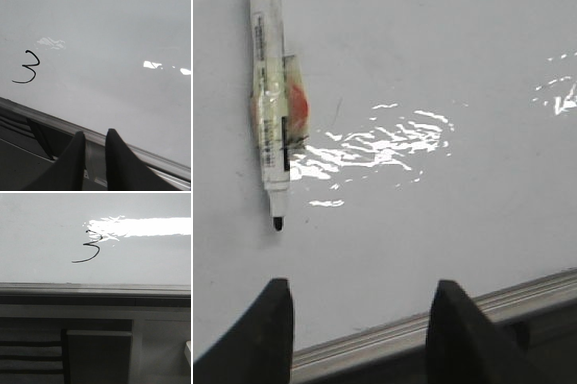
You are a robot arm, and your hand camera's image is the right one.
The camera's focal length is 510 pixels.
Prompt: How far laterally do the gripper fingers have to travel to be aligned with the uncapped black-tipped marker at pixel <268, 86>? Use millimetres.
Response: Left by 42 mm.

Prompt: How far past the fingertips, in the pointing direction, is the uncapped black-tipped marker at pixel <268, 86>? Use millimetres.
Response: 149 mm.

